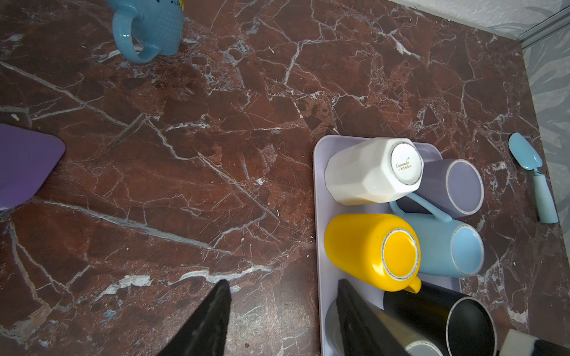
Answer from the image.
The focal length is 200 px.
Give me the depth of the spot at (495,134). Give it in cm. around 46.3 cm
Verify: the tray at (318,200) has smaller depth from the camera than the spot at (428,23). yes
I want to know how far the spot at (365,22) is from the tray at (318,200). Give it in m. around 0.347 m
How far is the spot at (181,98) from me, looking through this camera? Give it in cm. around 27.5 cm
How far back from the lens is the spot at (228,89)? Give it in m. around 0.296 m
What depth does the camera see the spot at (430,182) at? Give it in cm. around 29.6 cm
